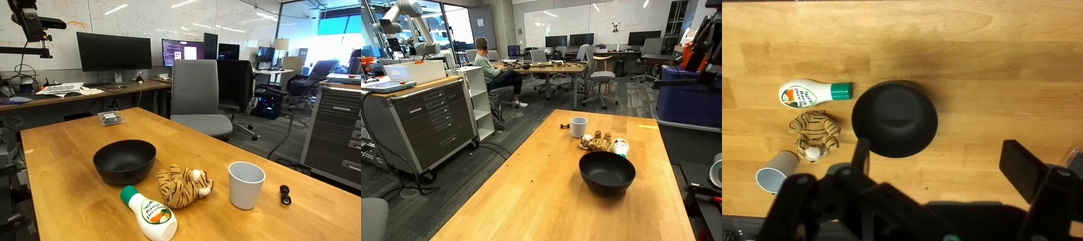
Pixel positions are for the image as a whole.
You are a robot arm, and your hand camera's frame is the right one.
the white dressing bottle seen at (817, 92) long side: 15 centimeters
the white dressing bottle seen at (817, 92) grasp width: 5 centimeters
depth reading for the black bowl seen at (894, 117): 54 centimeters
